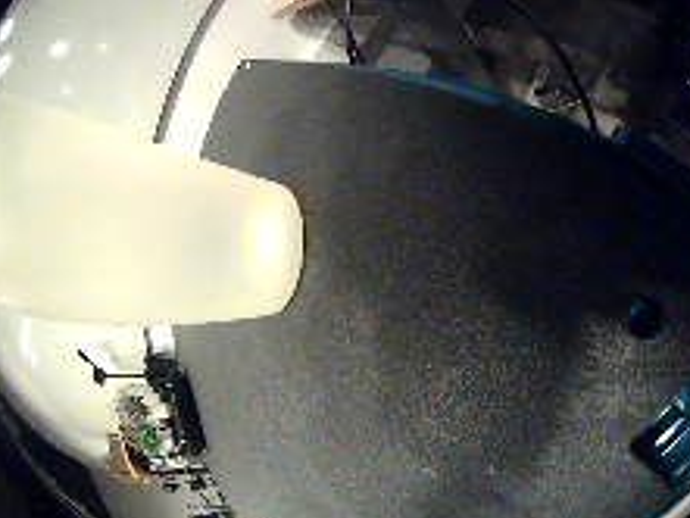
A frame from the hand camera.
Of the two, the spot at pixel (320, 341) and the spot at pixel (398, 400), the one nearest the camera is the spot at pixel (398, 400).
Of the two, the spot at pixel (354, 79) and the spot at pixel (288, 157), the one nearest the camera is the spot at pixel (354, 79).
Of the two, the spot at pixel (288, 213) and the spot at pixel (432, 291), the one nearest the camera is the spot at pixel (432, 291).
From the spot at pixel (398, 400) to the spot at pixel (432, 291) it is 4 centimetres.
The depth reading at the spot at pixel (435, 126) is 6 centimetres.
